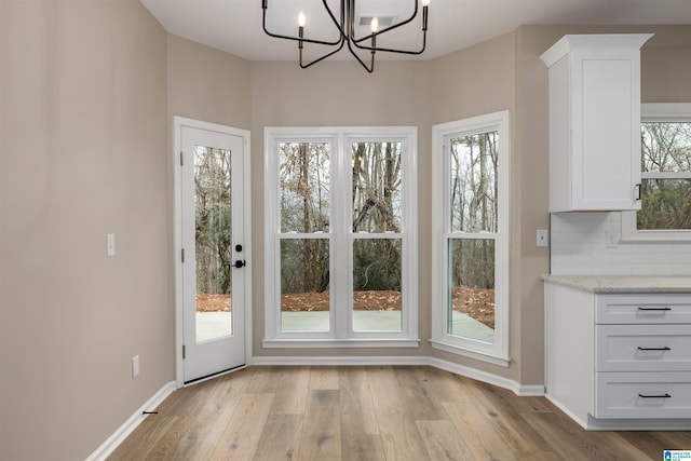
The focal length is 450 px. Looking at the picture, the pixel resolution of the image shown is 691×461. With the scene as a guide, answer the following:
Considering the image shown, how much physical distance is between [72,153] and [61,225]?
0.37 m

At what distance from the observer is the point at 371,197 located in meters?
4.10

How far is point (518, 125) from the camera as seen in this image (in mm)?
3371

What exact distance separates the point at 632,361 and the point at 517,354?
82cm

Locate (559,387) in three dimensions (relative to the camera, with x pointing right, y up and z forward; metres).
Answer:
(1.48, -1.08, 3.10)

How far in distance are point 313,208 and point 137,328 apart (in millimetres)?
1793

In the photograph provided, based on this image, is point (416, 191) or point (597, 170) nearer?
point (597, 170)

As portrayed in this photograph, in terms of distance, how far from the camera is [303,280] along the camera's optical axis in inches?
162

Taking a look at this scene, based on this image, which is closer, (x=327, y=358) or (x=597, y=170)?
(x=597, y=170)

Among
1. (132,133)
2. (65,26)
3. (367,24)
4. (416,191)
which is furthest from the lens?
(416,191)

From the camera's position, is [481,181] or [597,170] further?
[481,181]

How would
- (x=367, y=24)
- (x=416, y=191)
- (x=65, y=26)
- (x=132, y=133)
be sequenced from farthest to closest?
1. (x=416, y=191)
2. (x=367, y=24)
3. (x=132, y=133)
4. (x=65, y=26)

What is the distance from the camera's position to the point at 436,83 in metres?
3.98

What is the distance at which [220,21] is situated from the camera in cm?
327

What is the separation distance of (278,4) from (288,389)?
2787 millimetres

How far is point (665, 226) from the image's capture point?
335cm

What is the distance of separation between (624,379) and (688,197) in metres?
1.59

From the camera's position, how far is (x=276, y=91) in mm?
4039

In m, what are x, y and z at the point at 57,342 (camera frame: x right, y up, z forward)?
(-1.32, -0.51, 2.05)

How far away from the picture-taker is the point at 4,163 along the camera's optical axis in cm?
172

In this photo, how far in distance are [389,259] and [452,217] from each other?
68cm

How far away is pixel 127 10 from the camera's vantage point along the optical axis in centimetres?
279

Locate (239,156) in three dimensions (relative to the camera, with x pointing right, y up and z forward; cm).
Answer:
(-93, 65, 393)
